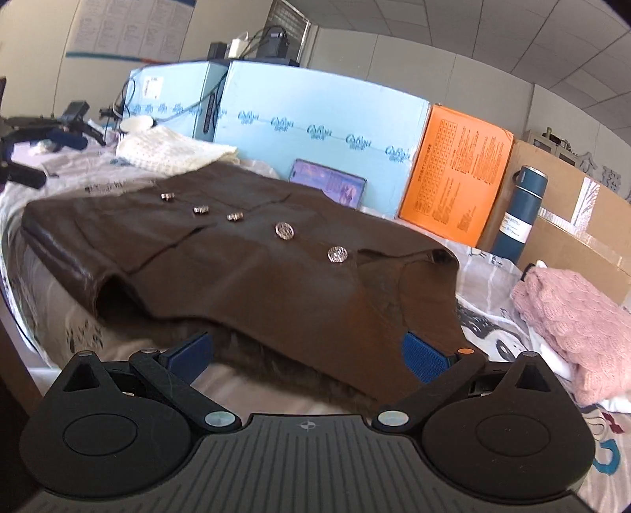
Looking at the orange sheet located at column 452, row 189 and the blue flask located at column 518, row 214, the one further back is the orange sheet.
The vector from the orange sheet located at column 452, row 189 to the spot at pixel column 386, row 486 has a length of 673 millimeters.
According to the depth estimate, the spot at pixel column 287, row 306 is 219 millimeters from the camera.
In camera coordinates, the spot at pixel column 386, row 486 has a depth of 38 millimeters.
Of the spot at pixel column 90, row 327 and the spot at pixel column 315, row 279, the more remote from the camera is the spot at pixel column 315, row 279.
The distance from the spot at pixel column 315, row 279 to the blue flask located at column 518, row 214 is 465 millimeters.
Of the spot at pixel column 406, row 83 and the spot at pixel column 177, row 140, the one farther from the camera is the spot at pixel column 406, row 83.
